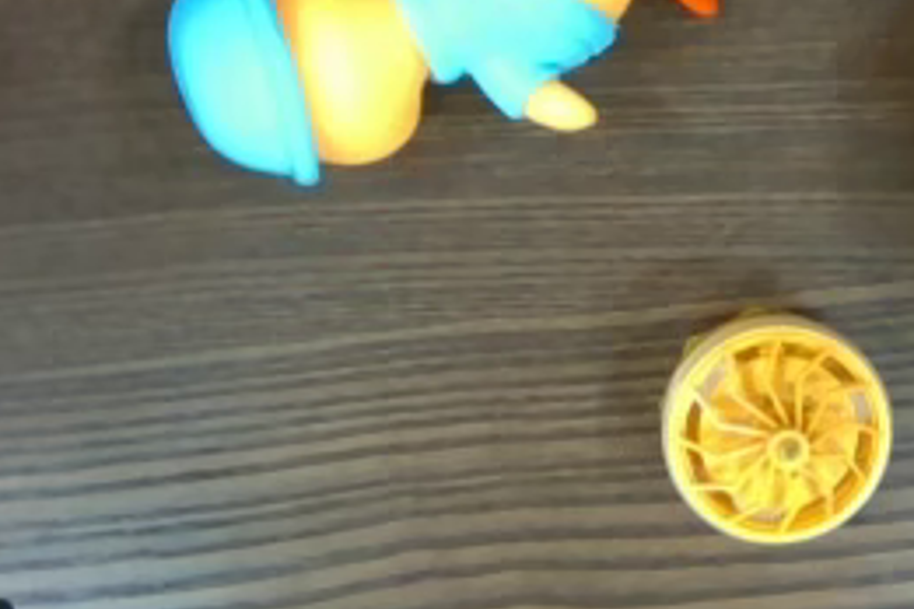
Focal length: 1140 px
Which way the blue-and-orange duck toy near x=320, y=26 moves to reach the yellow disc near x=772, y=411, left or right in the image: right.
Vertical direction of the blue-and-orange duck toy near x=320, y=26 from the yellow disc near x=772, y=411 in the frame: up
